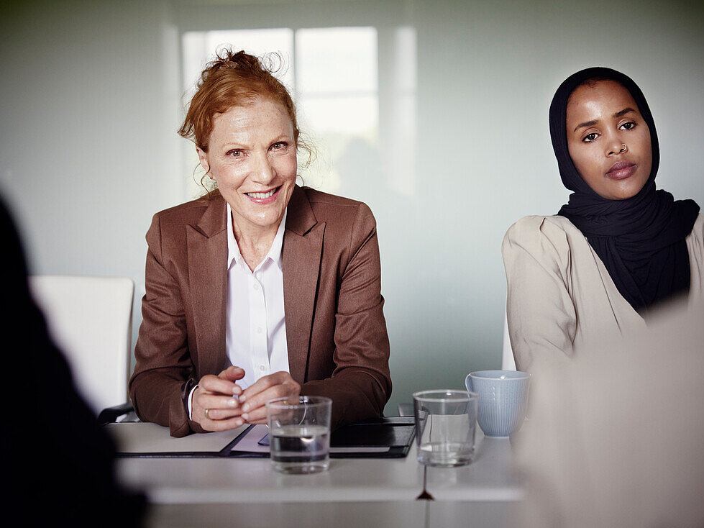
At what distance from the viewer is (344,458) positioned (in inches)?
40.4

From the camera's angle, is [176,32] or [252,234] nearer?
[252,234]

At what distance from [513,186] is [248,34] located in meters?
1.34

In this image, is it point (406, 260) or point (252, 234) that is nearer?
point (252, 234)

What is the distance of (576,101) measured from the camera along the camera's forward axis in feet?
6.94

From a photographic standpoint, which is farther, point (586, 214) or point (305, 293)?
point (586, 214)

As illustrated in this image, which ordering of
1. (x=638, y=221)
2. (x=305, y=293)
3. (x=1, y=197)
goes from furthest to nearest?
(x=638, y=221) → (x=305, y=293) → (x=1, y=197)

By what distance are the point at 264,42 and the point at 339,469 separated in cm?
258

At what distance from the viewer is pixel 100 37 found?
3.19 m

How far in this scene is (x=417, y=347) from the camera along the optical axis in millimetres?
3145

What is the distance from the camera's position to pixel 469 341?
315 centimetres

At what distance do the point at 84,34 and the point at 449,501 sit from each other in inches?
117

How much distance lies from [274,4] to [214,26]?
28 cm

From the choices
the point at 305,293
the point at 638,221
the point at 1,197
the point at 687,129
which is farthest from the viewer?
the point at 687,129

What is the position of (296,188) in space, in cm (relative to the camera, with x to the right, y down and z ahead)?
(-14, -19, 185)

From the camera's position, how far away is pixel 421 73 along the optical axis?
3.14m

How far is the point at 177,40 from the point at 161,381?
7.19 ft

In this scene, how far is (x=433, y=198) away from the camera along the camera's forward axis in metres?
3.14

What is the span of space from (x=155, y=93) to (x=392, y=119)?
1059 mm

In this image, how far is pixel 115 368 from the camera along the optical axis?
1.87m

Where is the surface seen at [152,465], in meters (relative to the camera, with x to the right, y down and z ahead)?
(-0.28, 0.28, 1.01)

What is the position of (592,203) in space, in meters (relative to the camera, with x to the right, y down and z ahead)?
(0.70, -0.18, 2.10)

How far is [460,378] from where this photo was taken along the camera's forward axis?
124 inches
